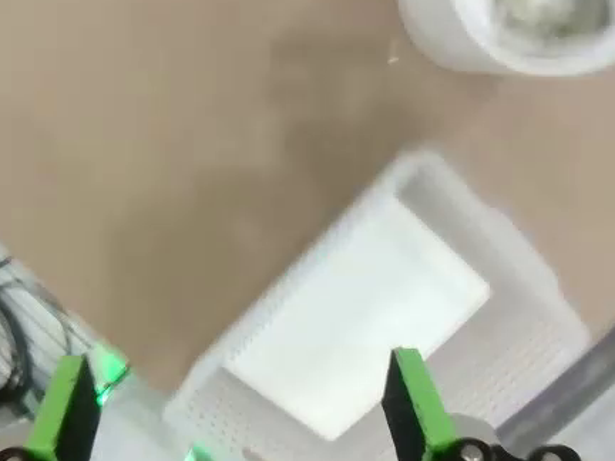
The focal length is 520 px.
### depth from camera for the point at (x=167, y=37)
14.6 inches

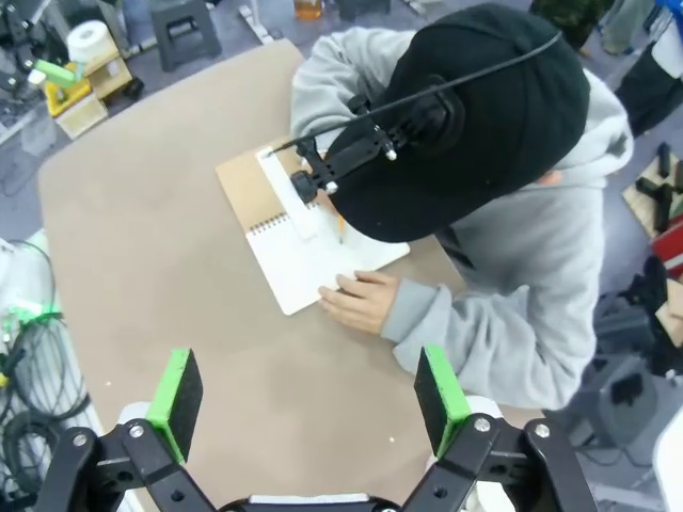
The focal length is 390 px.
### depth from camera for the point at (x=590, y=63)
77.1 inches

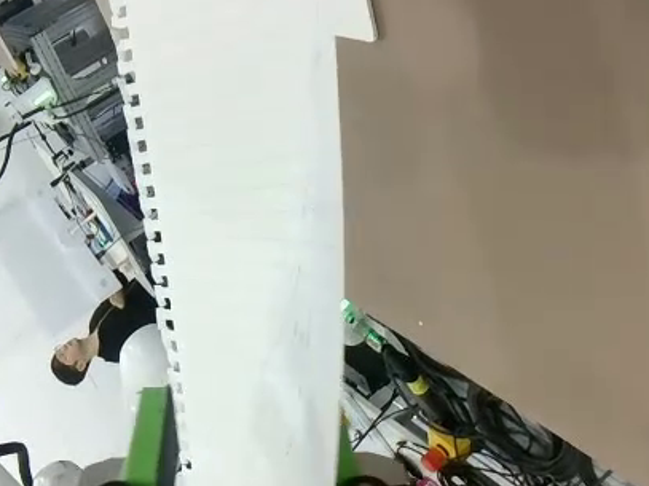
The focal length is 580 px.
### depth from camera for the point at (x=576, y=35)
9.5 inches

